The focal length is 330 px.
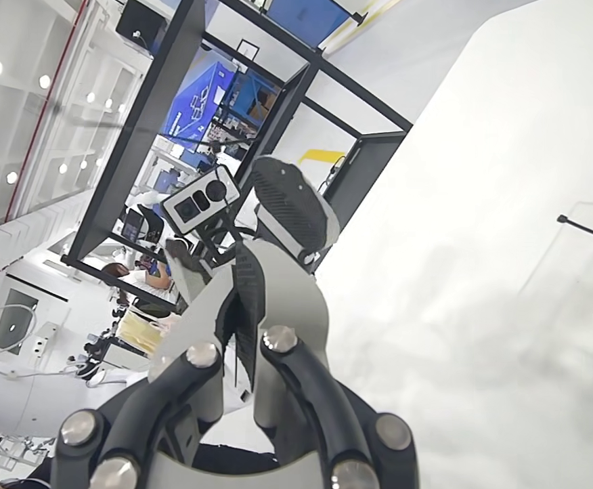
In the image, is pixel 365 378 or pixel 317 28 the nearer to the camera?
pixel 365 378

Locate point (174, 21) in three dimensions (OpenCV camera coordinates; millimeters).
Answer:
(-283, -515, 702)

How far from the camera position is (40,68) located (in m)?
3.38

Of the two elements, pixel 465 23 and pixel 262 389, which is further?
pixel 465 23

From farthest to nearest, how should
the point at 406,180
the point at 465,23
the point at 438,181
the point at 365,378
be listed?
the point at 465,23 → the point at 406,180 → the point at 438,181 → the point at 365,378

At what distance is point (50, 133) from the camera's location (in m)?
3.72

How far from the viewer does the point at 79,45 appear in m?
3.51

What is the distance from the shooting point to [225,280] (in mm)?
109

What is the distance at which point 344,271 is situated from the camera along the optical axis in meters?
0.52

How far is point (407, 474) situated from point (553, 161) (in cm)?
34.4

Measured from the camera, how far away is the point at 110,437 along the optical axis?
0.195 feet

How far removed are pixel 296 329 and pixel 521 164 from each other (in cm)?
35.2

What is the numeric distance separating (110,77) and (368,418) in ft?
19.05

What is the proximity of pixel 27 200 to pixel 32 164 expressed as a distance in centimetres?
50.7

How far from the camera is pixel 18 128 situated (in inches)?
134.82

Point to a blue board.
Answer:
(195, 105)

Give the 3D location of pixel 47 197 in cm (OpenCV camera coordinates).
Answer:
(-374.1, -67.5, 430.8)

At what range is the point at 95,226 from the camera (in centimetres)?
81.9
